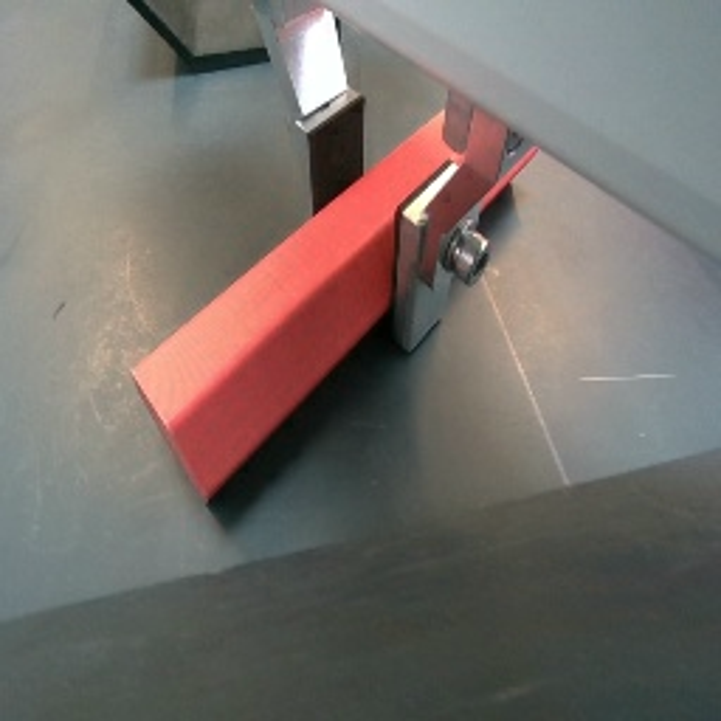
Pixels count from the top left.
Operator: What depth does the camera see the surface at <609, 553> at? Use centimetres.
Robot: 8.0 centimetres
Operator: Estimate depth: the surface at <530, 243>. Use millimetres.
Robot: 163 millimetres
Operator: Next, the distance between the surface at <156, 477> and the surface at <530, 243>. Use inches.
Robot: 5.5 inches
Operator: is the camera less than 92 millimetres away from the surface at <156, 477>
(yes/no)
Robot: no
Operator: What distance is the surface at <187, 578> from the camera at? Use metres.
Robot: 0.101 metres
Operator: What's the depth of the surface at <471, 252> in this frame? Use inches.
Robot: 4.4 inches
